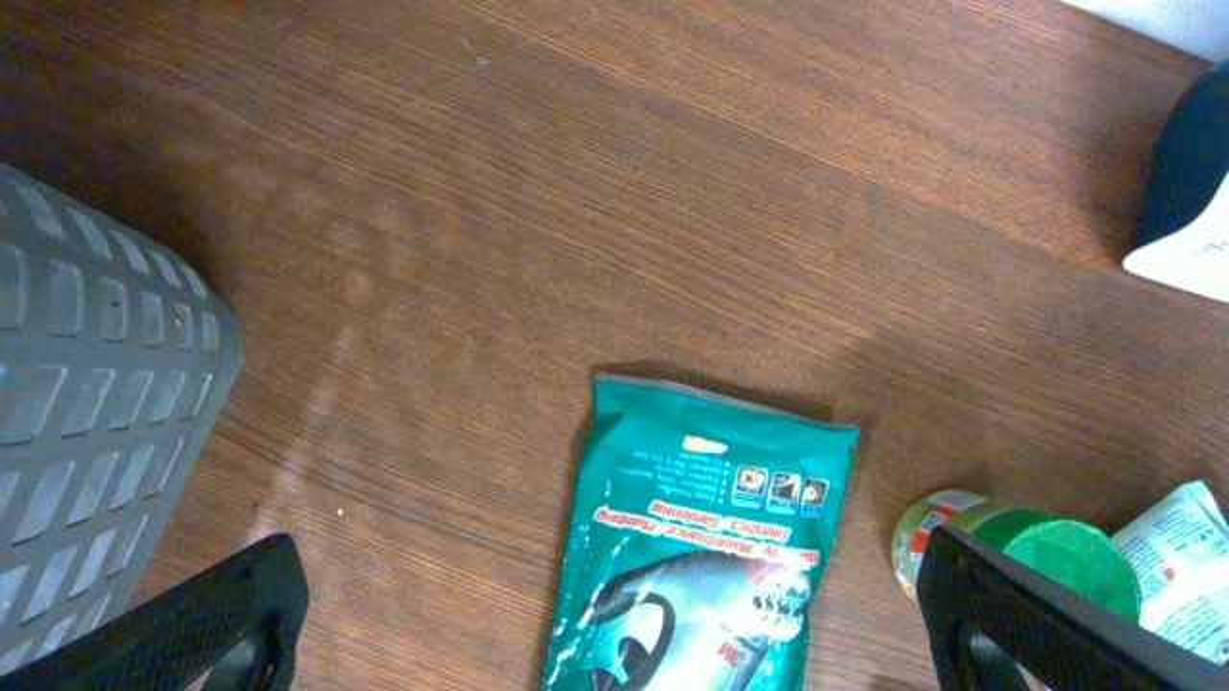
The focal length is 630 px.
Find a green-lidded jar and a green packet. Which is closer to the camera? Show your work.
Green-lidded jar: pixel (1047, 540), depth ≈ 25.6 cm
Green packet: pixel (715, 473), depth ≈ 31.2 cm
Comparison: 25.6 < 31.2
Closer: green-lidded jar
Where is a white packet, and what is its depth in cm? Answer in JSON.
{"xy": [1172, 544], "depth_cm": 31.6}
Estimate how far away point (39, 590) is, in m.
0.218
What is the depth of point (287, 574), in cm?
9.1
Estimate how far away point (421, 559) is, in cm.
32.5
